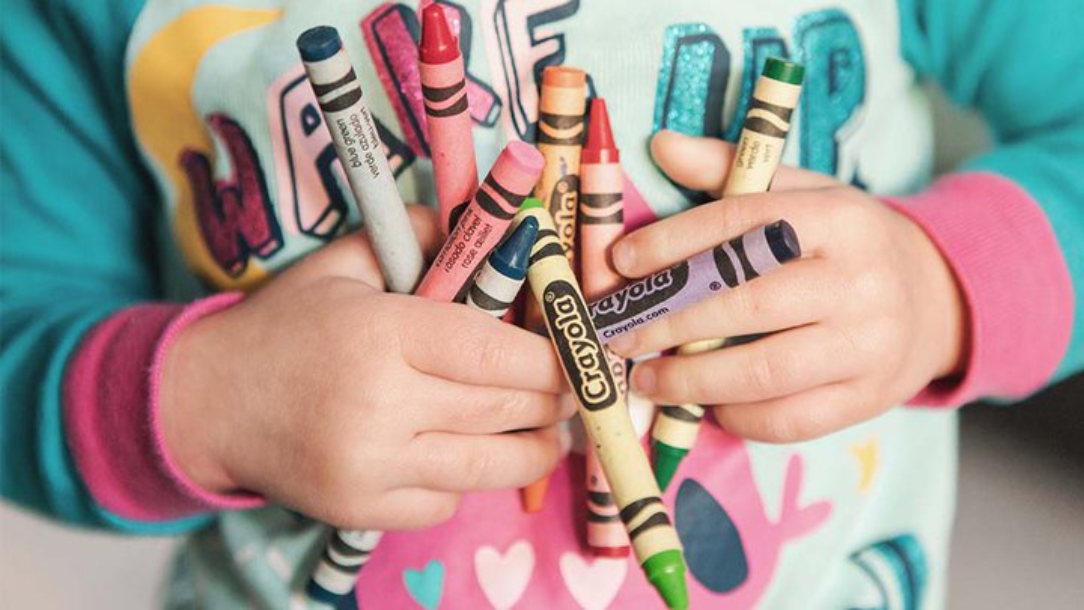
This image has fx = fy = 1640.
**Question:** Do you know how wide the purple crayon seen at [696, 279] is, in inches? Return JSON.
**Answer:** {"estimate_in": 0.3}

**Question:** Give your best guess for how wide the red crayon seen at [602, 283] is. In inches, please. Return JSON.
**Answer:** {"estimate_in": 0.3}

**Question:** How far is the purple crayon seen at [696, 279] to the blue crayon seen at [505, 271], in inches? Return JSON.
**Answer:** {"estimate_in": 1.5}

**Question:** Width of the blue crayon seen at [505, 271] please. In inches, please. Return JSON.
**Answer:** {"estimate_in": 0.3}

